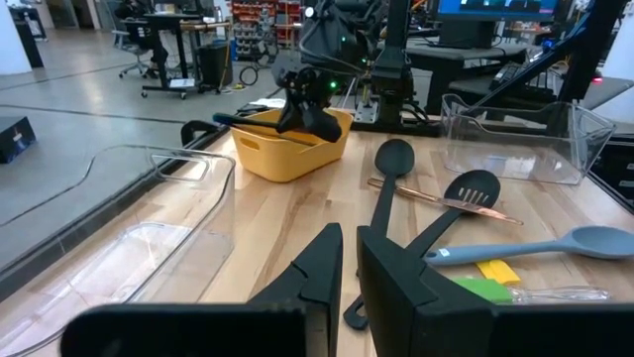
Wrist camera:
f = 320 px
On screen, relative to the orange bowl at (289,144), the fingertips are lower.
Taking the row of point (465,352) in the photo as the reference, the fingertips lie above it.
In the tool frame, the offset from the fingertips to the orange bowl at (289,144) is 0.060 m to the left, 0.065 m down and 0.404 m forward.
